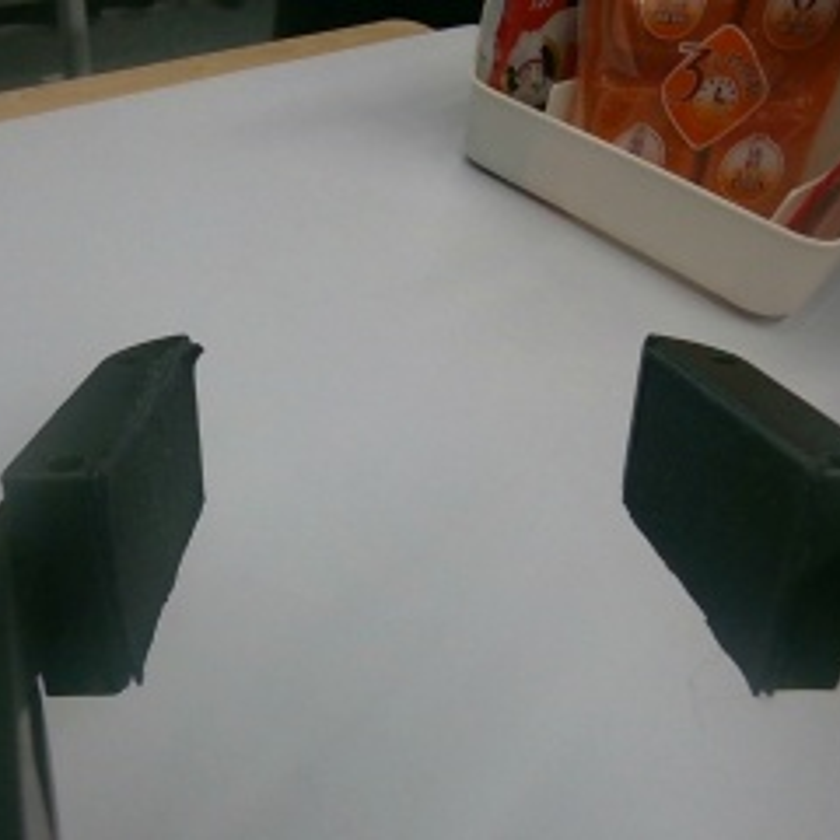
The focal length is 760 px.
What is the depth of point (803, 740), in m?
0.23
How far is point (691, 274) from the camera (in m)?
0.40
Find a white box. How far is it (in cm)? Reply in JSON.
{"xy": [729, 250], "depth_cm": 37.2}
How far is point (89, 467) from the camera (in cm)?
7.3
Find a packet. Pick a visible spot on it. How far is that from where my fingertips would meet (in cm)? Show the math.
Where the fingertips would meet: at (404, 387), depth ~ 10.8 cm
Packet: at (708, 75), depth ~ 39.6 cm
Forward = object depth - fingertip depth = 39.6 - 10.8 = 28.8 cm
Right of the fingertips ~ 17.2 cm
Down from the fingertips ~ -17.7 cm
Total distance = sqrt(forward**2 + right**2 + down**2) = sqrt(28.8**2 + 17.2**2 + (-17.7)**2) = 37.9 cm
